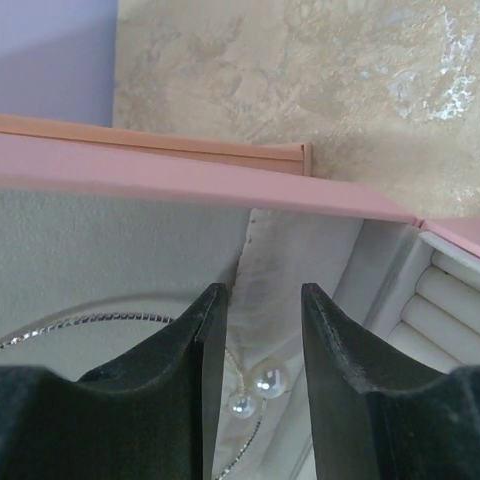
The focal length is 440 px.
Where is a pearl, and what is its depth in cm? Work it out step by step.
Pixel: (270, 375)
Edges: (253, 387), (286, 371)
Apparent span = sqrt((286 - 253)^2 + (387 - 371)^2) = 37 px
Actual span ≈ 1.5 cm
Distance from the camera = focal length * actual span / apparent span = 440 * 1.5 / 37 = 17.8 cm
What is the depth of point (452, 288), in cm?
15.8
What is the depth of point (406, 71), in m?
0.236
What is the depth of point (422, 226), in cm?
15.3
